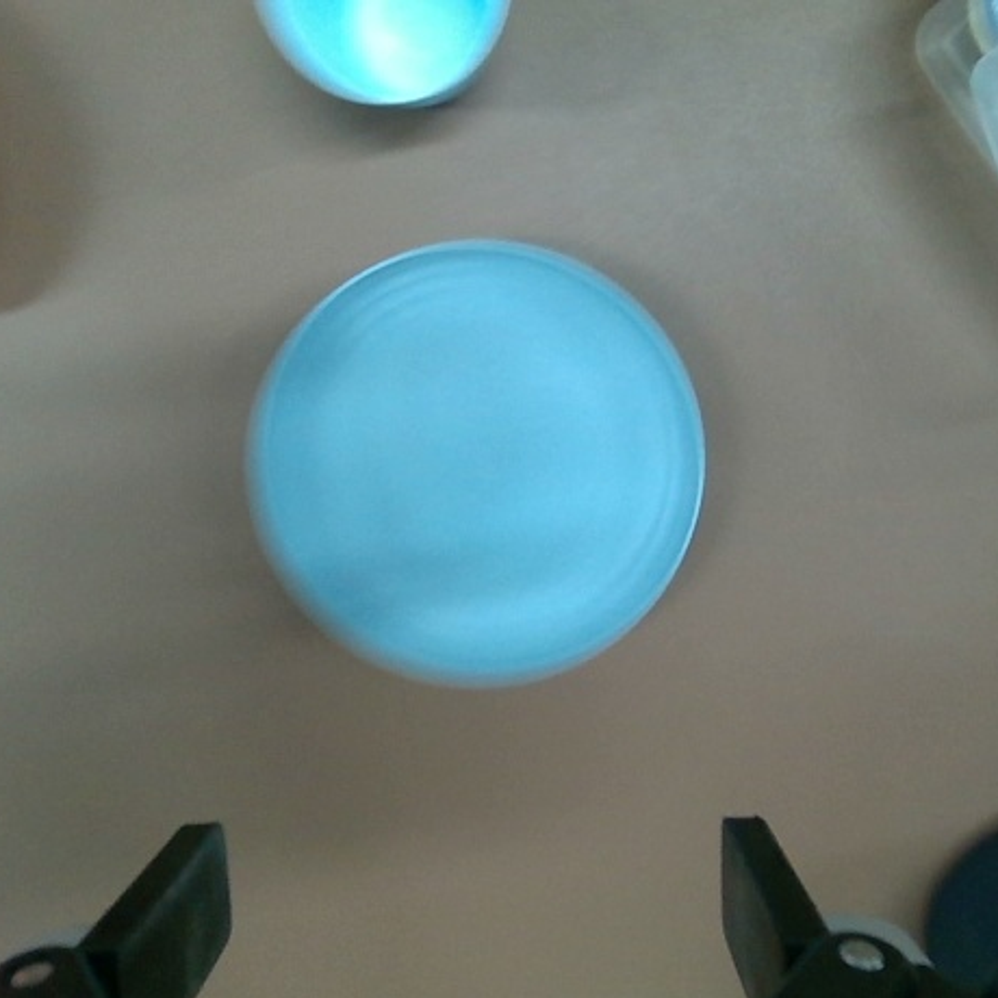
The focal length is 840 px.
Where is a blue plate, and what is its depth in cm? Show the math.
Location: (476, 450)
Opposite edges: (250, 463), (701, 463)
Span in pixels = 701 − 250 = 451 px
Real span ≈ 20.5 cm
Distance from the camera = focal length × real span ÷ span in pixels = 840 × 20.5 ÷ 451 = 38.2 cm
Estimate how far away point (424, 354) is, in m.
0.371
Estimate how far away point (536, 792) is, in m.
0.449
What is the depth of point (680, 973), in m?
0.489
